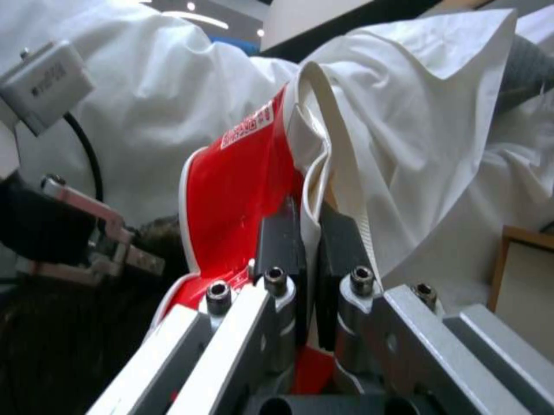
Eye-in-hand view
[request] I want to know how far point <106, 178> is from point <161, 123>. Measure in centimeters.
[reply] 5.6 centimeters.
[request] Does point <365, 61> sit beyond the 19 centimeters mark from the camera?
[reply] Yep.
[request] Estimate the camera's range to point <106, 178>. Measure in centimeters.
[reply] 23.1 centimeters.
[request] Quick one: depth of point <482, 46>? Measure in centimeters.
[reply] 27.6 centimeters.
